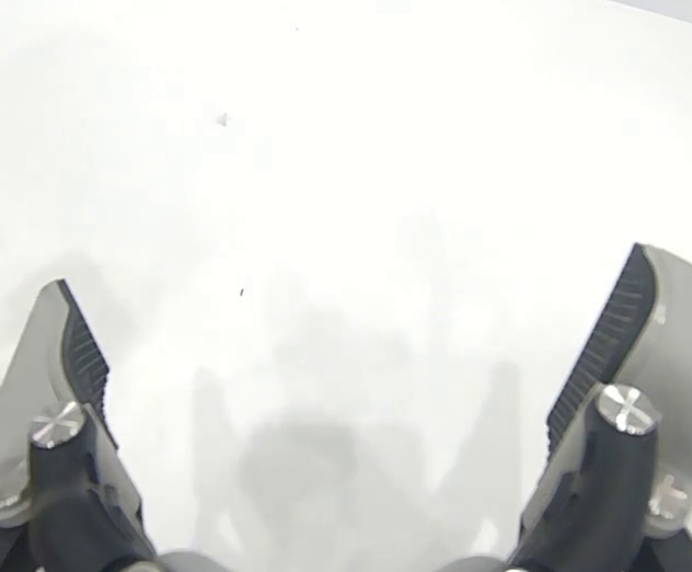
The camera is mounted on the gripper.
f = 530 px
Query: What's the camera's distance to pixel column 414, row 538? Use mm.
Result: About 191 millimeters
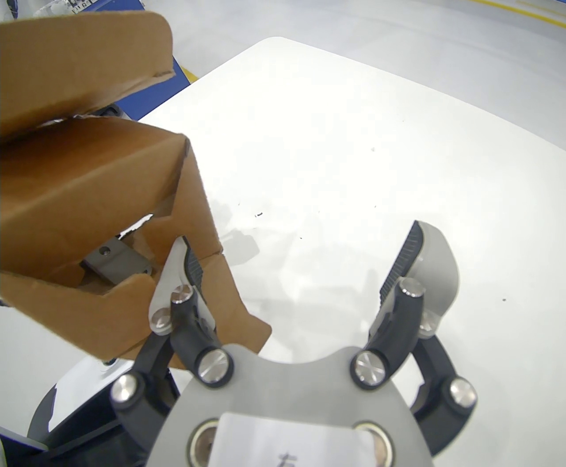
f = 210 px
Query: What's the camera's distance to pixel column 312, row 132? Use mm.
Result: About 384 millimeters
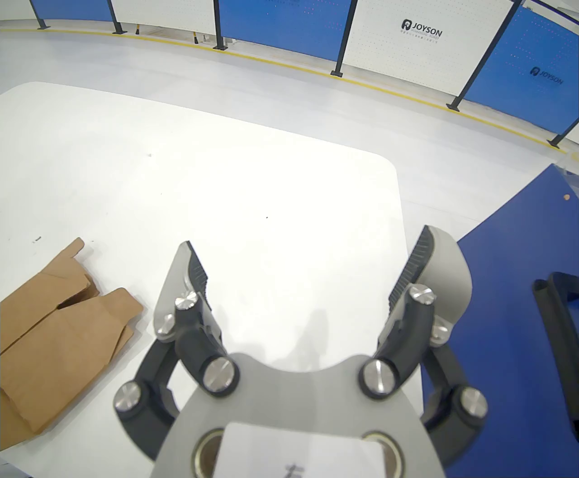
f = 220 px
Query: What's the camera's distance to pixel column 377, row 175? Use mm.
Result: About 460 millimeters
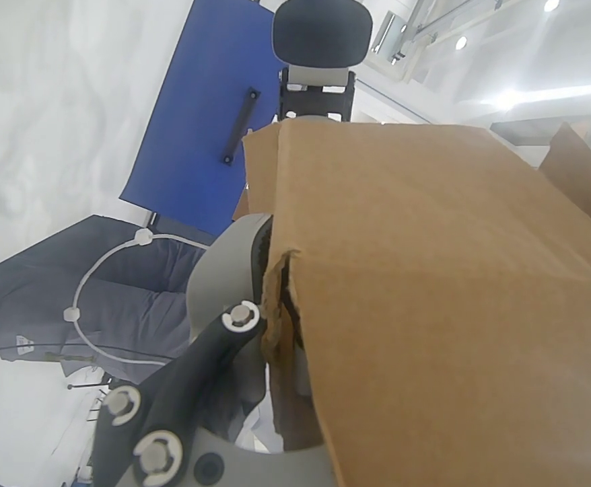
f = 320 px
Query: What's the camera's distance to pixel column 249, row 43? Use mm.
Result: About 539 millimeters
